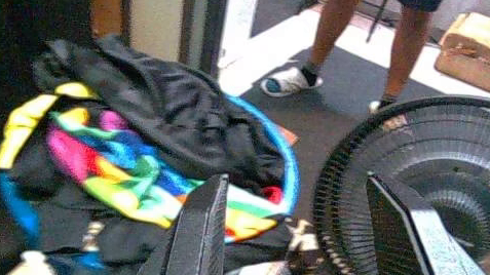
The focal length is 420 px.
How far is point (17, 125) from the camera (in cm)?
41.3
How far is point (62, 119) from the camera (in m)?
0.399
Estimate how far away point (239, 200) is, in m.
0.400
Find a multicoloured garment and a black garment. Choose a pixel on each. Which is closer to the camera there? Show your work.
Multicoloured garment: at (118, 168), depth ~ 37.7 cm
Black garment: at (204, 135), depth ~ 44.0 cm
Depths: 37.7 < 44.0
Closer: multicoloured garment
